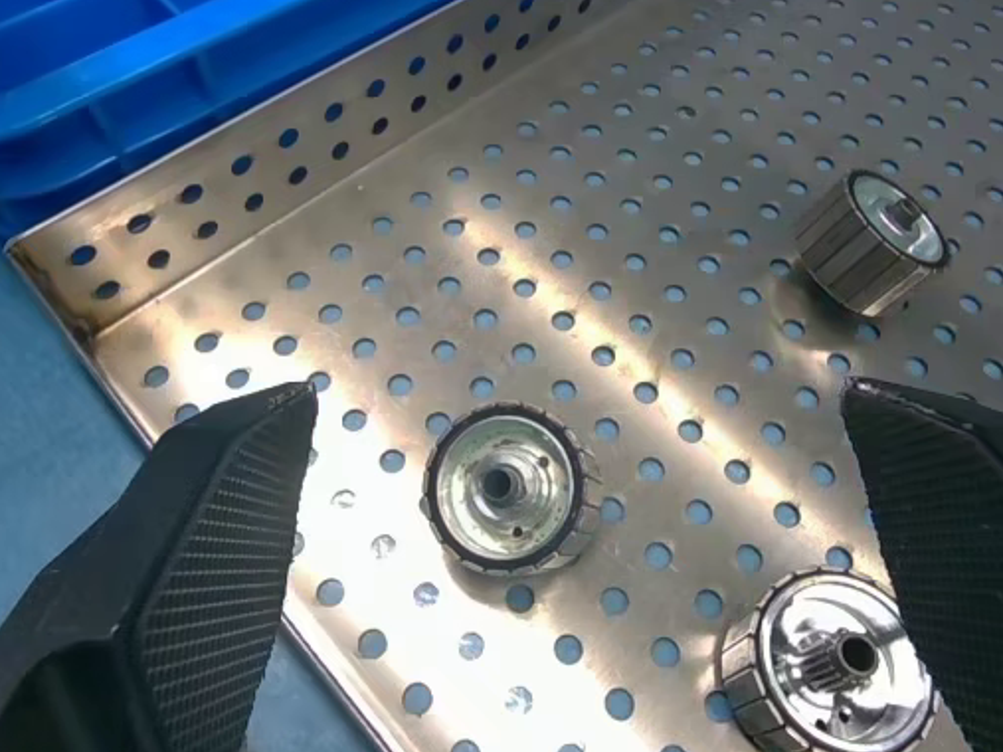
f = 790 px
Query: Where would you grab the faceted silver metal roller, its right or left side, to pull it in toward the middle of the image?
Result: left
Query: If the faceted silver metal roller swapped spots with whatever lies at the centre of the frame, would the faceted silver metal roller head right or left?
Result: left
